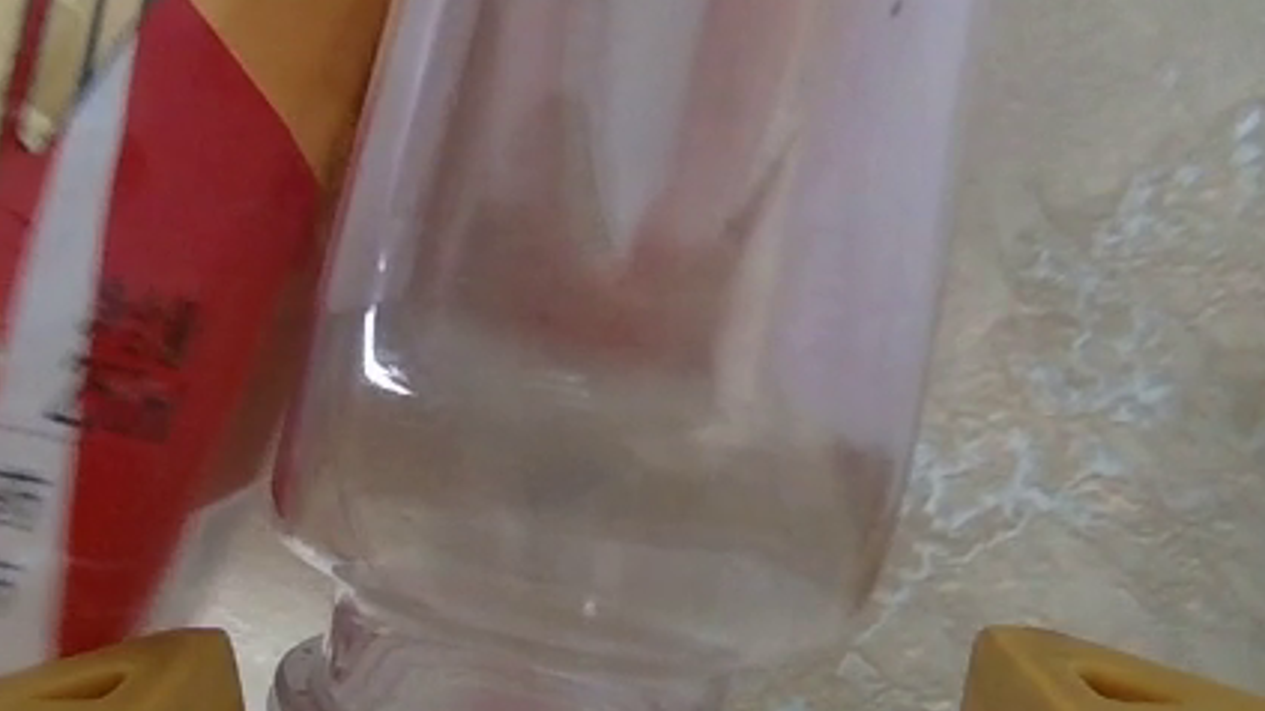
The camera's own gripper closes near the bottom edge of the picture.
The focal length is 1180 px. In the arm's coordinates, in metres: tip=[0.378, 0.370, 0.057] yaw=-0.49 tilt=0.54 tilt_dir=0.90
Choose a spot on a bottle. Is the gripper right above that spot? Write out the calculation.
Bottle: at (590, 473)
Where the gripper would land: (602, 683)
Error right in the image ≈ -0.001 m
Error up in the image ≈ 0.017 m
Image right, in the arm's axes = (cos(yaw), sin(yaw)) = (cos(-0.49), sin(-0.49)) = (0.882, -0.471)
Image up, in the arm's axes = (-sin(yaw), cos(yaw)) = (0.471, 0.882)
Move = error right · image right + error up · image up = -0.001 · (0.882, -0.471) + 0.017 · (0.471, 0.882) = (0.007, 0.015) m
Goal = tip + move = (0.378, 0.370) + (0.007, 0.015) = (0.385, 0.385) m
Length of the move = √(0.007² + 0.015²) = 0.017 m
Lined up (within 0.02 m)? 0.017 < 0.02, so yes
